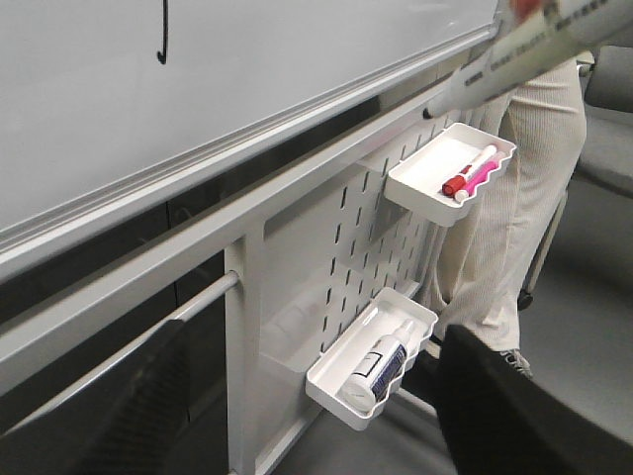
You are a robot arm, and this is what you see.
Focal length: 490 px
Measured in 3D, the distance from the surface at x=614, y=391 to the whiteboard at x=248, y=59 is one hundred thirty-four centimetres.
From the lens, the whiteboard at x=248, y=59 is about twenty-six centimetres away.
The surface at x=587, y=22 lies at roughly twelve centimetres from the camera.
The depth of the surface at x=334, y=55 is thirty-three centimetres.
